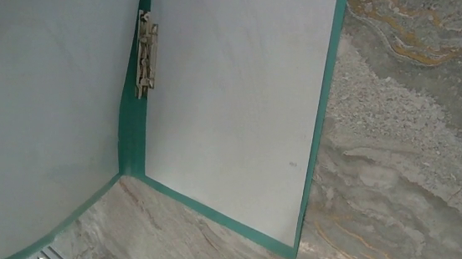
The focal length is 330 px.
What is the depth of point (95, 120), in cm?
35.2
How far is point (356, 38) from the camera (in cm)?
21.7
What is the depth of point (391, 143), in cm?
21.0
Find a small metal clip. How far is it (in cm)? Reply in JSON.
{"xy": [146, 53], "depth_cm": 37.3}
